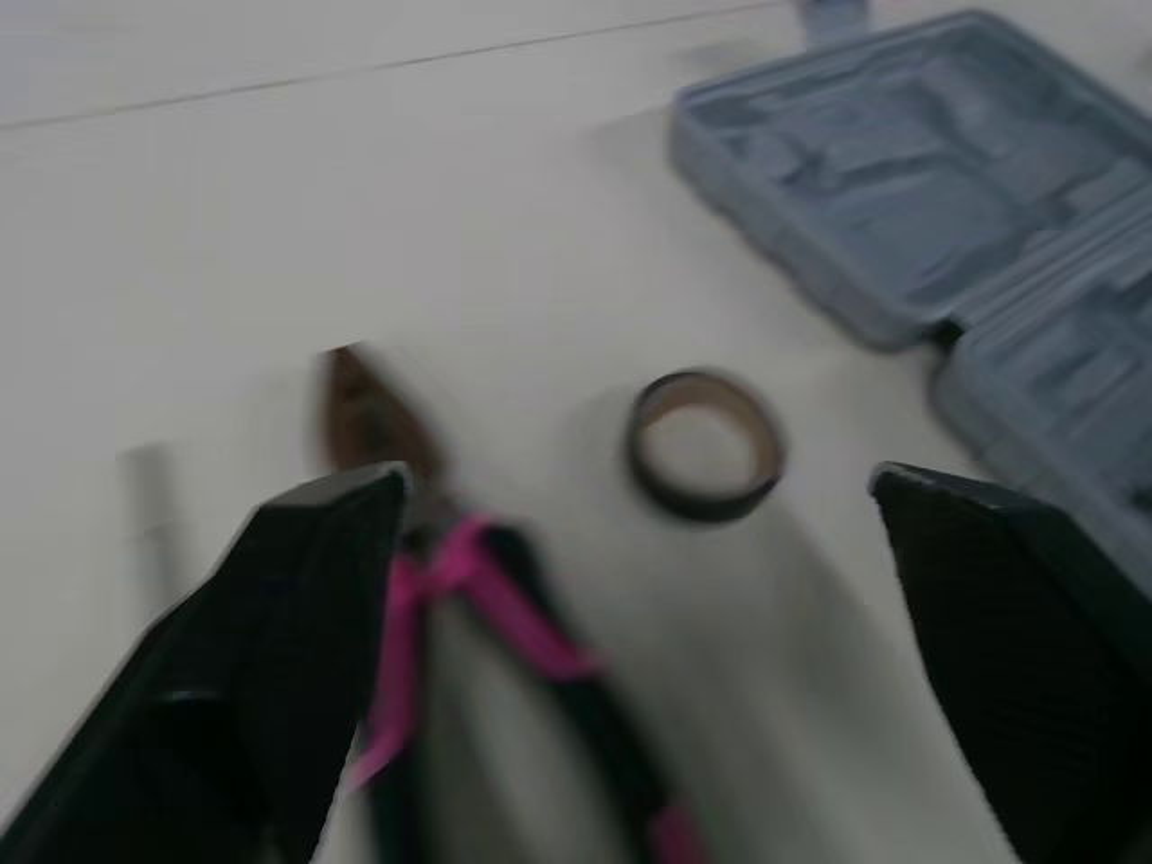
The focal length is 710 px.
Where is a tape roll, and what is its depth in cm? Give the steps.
Position in the image: (693, 387)
Endpoints: (645, 390), (758, 503)
Size in pixels = √((758 - 645)² + (503 - 390)²) = 160 px
Physical size ≈ 4.3 cm
Depth = focal length × physical size / size in pixels = 710 × 4.3 / 160 = 19.1 cm
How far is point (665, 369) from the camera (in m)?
0.207
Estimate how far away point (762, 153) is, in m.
0.276
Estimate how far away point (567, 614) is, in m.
0.159
